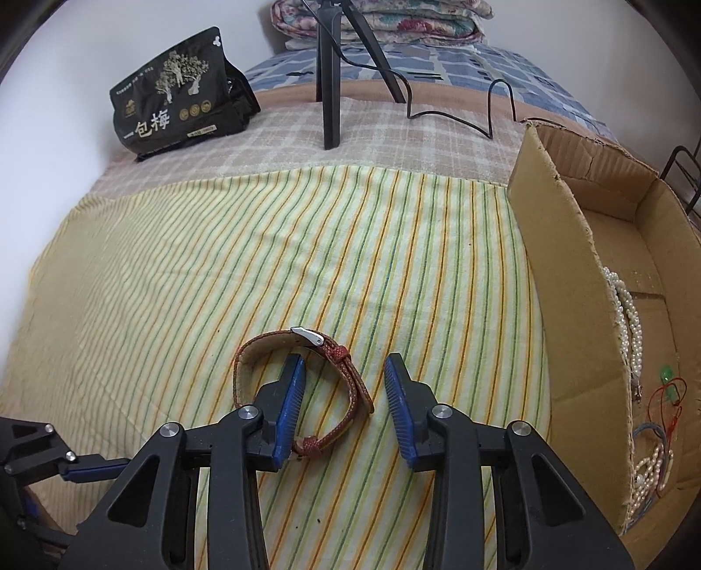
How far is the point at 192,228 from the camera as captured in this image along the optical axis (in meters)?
0.19

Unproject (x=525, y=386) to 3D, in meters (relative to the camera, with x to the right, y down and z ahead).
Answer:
(0.087, 0.045, 0.103)

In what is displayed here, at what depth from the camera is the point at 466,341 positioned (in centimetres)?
11.9

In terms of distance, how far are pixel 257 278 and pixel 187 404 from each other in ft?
0.28

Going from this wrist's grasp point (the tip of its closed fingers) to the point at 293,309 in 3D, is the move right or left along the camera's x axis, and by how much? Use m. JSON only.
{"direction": "left", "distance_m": 0.028}

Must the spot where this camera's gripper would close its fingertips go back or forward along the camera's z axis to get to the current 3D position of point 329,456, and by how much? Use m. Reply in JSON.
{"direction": "back", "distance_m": 0.027}

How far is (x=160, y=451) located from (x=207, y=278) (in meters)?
0.13

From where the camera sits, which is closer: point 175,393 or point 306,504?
point 306,504

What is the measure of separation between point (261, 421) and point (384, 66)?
13.02 inches

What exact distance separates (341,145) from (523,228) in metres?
0.17

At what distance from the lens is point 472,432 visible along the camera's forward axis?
2.64 inches

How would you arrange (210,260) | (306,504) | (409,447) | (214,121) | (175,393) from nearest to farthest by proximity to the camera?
(409,447) → (306,504) → (175,393) → (210,260) → (214,121)

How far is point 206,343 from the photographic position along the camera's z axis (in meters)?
0.14

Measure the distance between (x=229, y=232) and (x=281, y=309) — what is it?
0.255ft

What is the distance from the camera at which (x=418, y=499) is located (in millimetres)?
87

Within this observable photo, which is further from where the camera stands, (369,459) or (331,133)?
(331,133)

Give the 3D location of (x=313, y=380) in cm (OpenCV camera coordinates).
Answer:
(-1.5, 4.2, 12.1)

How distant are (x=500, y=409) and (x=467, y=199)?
5.29 inches

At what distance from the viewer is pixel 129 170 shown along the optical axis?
11.63 inches

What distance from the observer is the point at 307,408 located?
0.12 metres

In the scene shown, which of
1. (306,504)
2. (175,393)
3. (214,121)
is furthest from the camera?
(214,121)

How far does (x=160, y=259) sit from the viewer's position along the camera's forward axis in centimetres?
17.6

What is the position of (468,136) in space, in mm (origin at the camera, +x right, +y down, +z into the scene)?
(121, -153, 213)

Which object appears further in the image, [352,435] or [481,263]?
[481,263]

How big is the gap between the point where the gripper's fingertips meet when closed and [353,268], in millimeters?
53

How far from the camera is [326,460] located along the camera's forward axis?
10.2 cm

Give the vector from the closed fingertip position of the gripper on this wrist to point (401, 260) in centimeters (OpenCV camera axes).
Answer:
(3.0, -5.4, 1.7)
